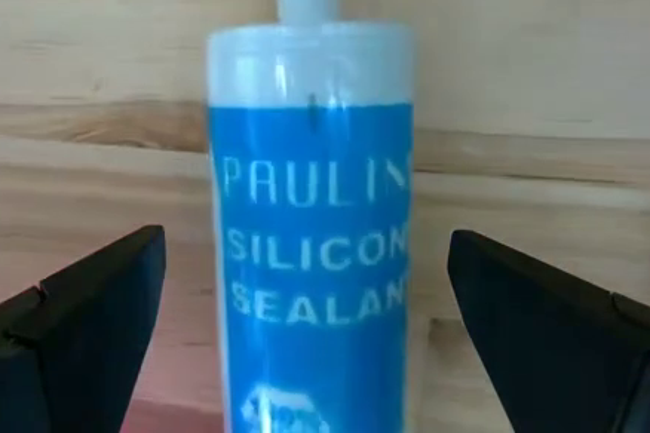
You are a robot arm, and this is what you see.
- tool-frame planar fingertip move to the tube at pixel <313, 226>: left: 0.002 metres, then up: 0.011 metres
